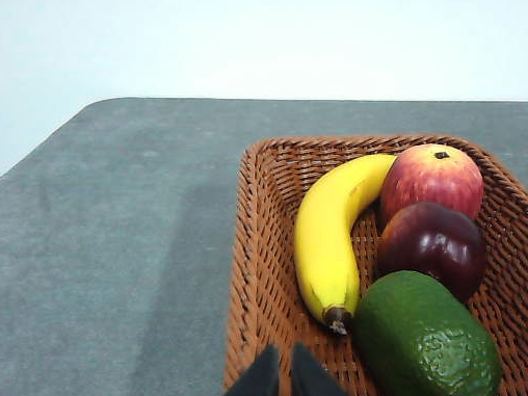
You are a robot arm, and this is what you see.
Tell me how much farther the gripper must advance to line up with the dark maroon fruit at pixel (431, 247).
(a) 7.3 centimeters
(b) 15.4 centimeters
b
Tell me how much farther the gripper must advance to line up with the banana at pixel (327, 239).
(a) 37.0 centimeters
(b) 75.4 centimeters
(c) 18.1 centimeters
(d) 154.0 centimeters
c
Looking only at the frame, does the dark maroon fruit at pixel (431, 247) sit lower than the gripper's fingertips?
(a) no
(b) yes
a
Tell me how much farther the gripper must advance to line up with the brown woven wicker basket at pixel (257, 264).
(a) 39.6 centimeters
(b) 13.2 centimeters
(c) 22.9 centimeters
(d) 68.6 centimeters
b
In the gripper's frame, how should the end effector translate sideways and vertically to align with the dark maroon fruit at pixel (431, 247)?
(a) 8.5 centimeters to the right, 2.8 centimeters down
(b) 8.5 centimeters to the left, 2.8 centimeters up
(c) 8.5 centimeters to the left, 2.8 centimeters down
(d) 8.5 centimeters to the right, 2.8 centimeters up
a
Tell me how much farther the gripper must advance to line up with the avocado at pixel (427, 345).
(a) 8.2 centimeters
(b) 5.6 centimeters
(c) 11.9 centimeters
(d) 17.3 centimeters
a
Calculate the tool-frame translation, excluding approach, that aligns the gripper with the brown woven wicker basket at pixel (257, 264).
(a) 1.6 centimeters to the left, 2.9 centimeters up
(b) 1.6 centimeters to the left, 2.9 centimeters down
b
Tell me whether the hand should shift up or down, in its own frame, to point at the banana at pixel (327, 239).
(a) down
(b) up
a
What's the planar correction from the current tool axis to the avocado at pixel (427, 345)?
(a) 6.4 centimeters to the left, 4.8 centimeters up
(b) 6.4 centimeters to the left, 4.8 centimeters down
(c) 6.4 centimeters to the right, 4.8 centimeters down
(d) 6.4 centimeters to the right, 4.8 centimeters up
c
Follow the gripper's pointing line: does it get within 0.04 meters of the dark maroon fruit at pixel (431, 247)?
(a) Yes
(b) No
b
